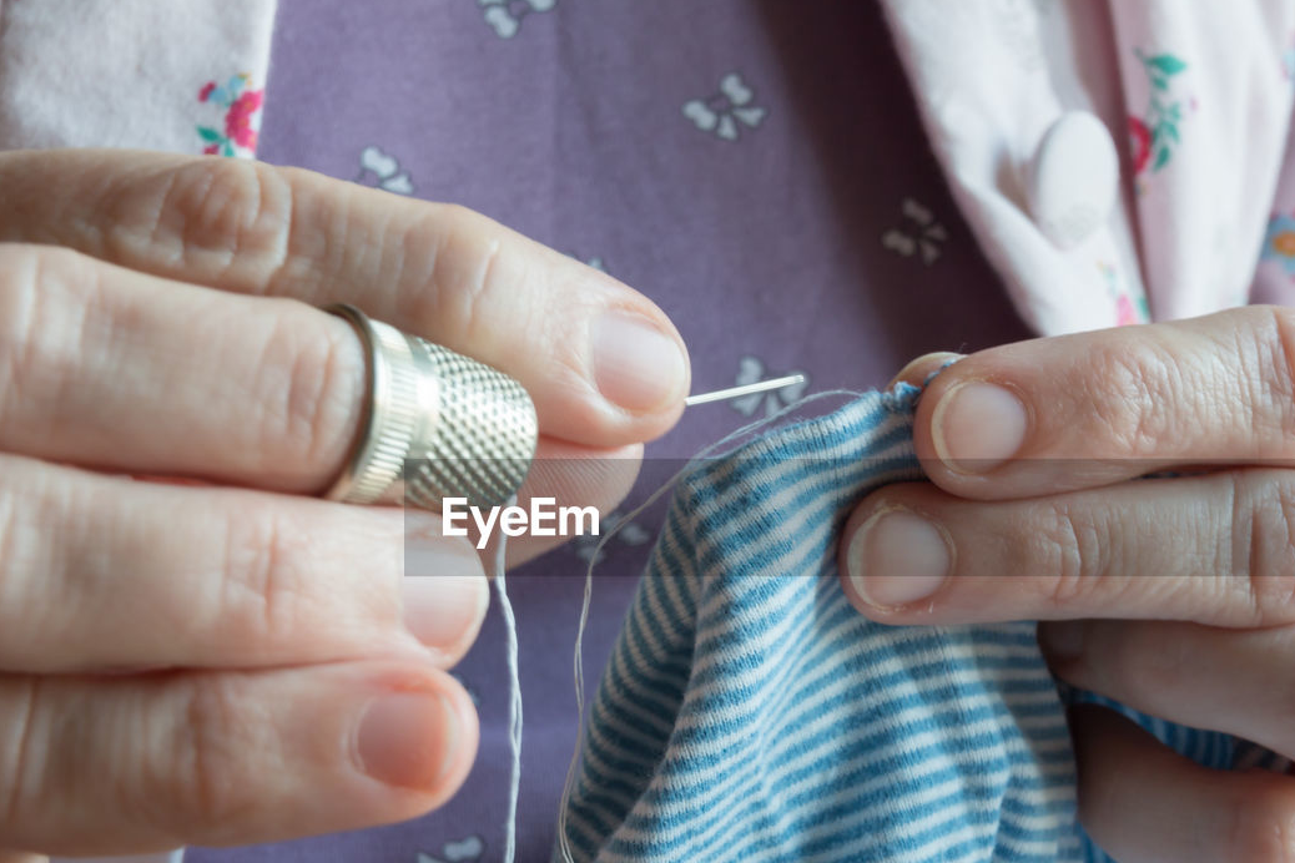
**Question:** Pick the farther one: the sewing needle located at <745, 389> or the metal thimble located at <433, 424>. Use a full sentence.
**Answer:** Of the two, the sewing needle located at <745, 389> and the metal thimble located at <433, 424>, the farther is the sewing needle.

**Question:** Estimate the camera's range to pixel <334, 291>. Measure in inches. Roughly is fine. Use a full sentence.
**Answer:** In this image, the depth of pixel <334, 291> is roughly 4 in.

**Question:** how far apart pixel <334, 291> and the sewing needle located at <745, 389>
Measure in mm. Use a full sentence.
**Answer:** The distance from pixel <334, 291> to the sewing needle located at <745, 389> is 40 mm.

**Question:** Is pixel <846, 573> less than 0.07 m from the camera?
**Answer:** Nope

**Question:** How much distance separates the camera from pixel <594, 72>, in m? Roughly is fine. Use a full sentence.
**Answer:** The estimated depth of pixel <594, 72> from the camera is 0.17 m.

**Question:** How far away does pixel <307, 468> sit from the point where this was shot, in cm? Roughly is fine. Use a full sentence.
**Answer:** Pixel <307, 468> lies at roughly 10 cm from the camera.

